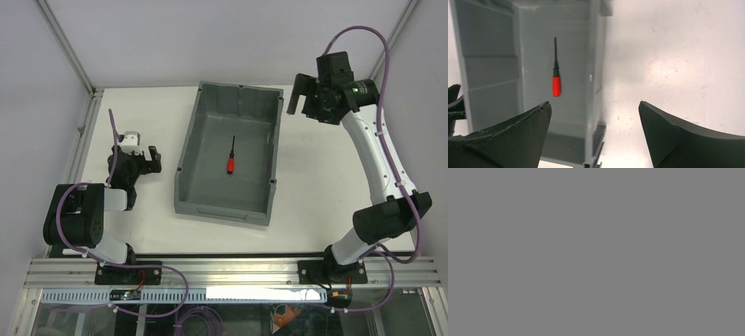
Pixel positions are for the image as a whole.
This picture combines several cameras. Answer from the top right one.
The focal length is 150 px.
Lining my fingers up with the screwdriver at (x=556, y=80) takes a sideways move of one hundred twelve millimetres to the left.
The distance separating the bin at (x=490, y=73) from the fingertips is three hundred thirty-eight millimetres.
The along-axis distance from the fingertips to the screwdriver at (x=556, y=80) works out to two hundred three millimetres.
